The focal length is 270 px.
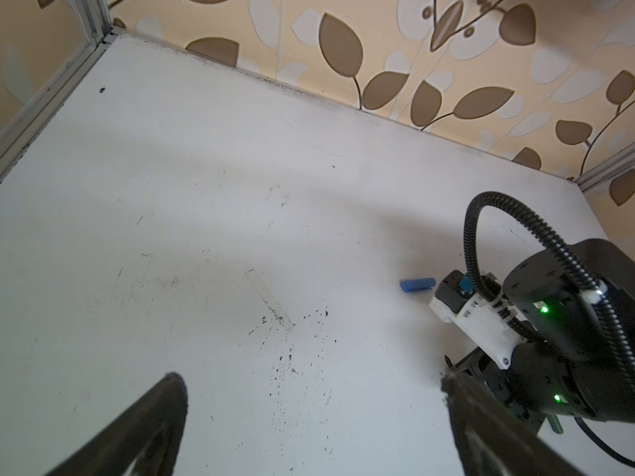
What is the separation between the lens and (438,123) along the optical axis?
62.8cm

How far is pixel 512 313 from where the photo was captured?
9.91 inches

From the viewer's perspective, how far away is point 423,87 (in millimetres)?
562

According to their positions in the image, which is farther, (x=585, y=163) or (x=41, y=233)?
(x=585, y=163)

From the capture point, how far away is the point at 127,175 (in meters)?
0.345

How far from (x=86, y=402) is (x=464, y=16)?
0.716 m

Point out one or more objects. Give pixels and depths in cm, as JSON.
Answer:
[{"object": "blue cap", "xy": [418, 285], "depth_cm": 39.2}]

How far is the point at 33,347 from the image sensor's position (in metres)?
0.243

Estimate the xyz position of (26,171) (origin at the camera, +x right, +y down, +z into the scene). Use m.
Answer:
(-0.340, -0.073, 0.311)

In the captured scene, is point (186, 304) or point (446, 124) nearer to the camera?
point (186, 304)

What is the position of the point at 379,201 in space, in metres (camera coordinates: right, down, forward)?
(0.107, -0.059, 0.462)

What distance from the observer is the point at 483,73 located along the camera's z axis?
1.754 feet

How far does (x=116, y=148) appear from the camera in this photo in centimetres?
35.8

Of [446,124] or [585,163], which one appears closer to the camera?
[446,124]

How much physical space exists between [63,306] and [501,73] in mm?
777

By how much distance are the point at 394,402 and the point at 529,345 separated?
0.156m

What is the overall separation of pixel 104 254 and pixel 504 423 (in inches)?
14.37

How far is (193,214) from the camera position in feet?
1.142
